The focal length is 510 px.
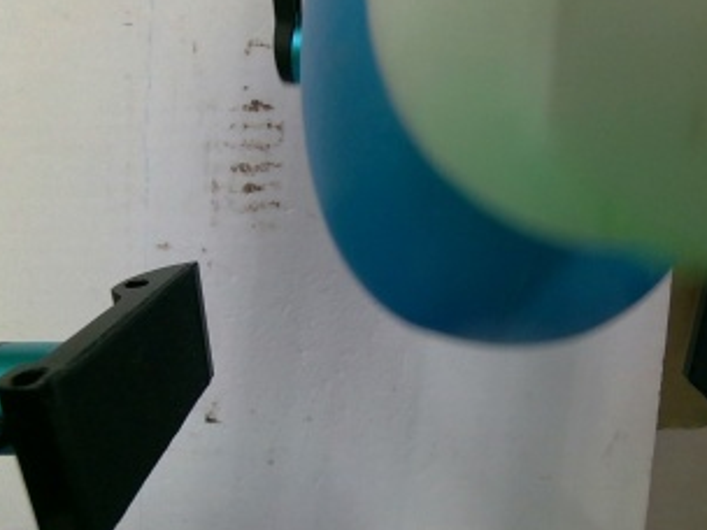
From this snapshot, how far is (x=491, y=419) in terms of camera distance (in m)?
0.282

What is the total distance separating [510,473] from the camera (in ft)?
0.927

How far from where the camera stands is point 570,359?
0.906 feet

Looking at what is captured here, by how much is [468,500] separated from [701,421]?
242 mm

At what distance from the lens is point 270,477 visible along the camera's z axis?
0.298m

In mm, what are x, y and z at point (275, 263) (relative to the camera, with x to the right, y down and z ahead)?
(-43, -1, 292)

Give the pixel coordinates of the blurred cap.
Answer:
(629, 105)

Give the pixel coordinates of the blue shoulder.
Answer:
[422, 245]

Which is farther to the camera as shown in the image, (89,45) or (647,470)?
(89,45)

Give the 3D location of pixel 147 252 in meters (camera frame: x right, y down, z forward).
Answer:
(-0.116, -0.007, 0.300)

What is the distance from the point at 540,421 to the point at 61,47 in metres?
0.344

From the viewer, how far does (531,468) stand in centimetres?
28.1

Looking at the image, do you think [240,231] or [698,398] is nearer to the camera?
[240,231]

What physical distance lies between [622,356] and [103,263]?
11.86 inches

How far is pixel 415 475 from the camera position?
0.289 m

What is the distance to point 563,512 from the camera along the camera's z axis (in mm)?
280

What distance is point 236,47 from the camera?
0.288 metres

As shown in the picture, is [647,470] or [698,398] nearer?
[647,470]

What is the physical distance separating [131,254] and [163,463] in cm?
12.3
